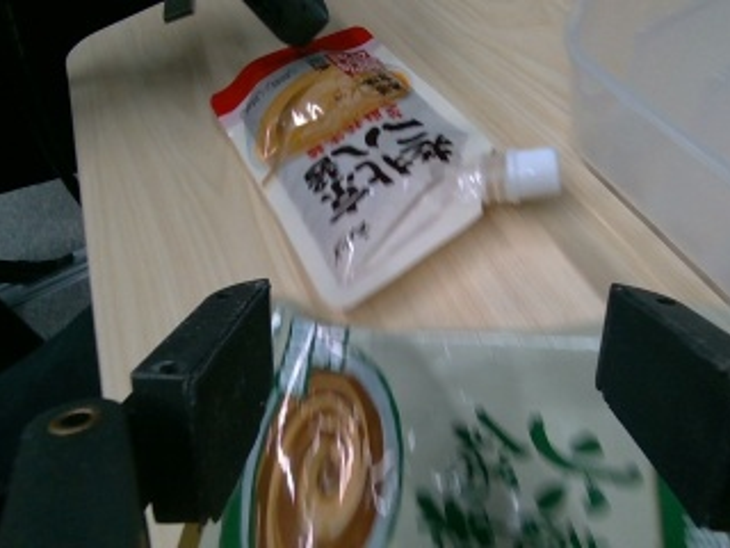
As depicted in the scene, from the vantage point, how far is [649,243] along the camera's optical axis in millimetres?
169

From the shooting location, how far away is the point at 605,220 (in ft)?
0.58

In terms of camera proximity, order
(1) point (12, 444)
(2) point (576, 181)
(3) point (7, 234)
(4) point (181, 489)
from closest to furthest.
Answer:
1. (4) point (181, 489)
2. (2) point (576, 181)
3. (1) point (12, 444)
4. (3) point (7, 234)

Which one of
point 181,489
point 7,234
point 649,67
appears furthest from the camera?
point 7,234

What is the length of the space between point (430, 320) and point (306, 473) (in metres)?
0.07

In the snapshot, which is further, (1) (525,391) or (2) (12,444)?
(2) (12,444)

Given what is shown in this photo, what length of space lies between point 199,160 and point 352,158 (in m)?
0.10

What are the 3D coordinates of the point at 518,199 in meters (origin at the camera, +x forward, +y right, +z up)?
(0.184, 0.058, 0.028)

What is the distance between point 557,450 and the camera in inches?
5.20

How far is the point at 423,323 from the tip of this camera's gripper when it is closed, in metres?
0.06

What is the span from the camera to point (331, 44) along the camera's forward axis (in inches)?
10.44

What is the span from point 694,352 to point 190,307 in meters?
0.18

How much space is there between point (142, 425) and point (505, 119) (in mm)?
197

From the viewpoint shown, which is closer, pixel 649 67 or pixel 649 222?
pixel 649 222

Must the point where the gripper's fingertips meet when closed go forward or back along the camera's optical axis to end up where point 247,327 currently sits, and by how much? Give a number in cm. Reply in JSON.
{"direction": "back", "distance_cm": 3.0}

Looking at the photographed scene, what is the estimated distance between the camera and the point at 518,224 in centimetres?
18.6

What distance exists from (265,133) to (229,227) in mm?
48

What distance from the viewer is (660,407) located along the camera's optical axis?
0.08 meters

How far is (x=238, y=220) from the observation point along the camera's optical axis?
0.22m

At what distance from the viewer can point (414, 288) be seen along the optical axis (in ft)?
0.60

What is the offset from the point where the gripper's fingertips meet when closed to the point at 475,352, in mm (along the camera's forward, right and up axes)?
(31, 18, -16)

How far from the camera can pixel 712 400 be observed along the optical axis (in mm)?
65

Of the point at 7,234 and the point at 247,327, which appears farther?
the point at 7,234

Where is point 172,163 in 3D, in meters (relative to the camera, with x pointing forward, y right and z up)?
(0.256, -0.098, 0.056)

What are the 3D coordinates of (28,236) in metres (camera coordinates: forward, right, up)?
(1.230, -0.812, 0.091)

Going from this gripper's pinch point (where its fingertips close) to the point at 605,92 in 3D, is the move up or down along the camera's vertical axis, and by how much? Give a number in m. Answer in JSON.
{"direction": "up", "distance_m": 0.061}
